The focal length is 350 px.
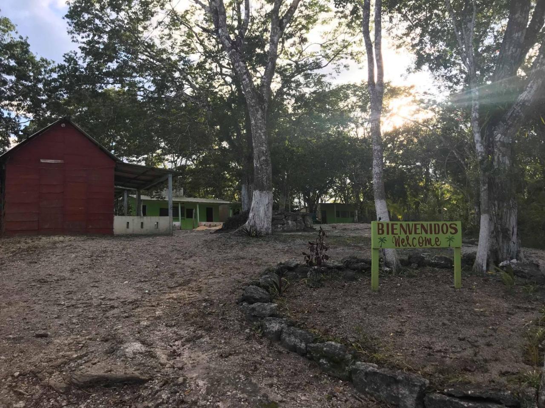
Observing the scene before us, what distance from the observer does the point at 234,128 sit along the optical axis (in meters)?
19.2

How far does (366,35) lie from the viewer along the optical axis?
24.5 ft

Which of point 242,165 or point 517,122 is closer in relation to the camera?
point 517,122

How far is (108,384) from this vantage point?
309 centimetres

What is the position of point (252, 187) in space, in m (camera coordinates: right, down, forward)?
(-1.09, -0.90, 18.70)

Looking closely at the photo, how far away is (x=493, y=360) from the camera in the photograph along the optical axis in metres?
3.30

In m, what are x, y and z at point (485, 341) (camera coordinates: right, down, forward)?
(2.28, 1.47, 3.72)

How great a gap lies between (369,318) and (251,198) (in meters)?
15.0

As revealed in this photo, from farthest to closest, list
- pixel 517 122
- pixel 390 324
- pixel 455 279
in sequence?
pixel 517 122
pixel 455 279
pixel 390 324

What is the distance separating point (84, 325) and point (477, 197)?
1090cm

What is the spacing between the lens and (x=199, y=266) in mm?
7754

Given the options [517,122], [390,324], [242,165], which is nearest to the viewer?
[390,324]

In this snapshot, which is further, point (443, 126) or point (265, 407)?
point (443, 126)

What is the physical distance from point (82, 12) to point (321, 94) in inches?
526

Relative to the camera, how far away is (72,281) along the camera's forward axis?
645cm

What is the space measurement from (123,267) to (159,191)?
2191 centimetres

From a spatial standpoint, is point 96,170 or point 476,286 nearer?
point 476,286

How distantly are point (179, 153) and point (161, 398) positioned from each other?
19290 mm

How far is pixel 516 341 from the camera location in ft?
12.0

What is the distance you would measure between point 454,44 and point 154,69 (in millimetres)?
14358

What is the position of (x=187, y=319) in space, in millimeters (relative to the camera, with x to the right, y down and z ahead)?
(-1116, 1527, 4602)

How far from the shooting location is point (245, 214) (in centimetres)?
1719

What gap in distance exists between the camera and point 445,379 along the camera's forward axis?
2.95 metres
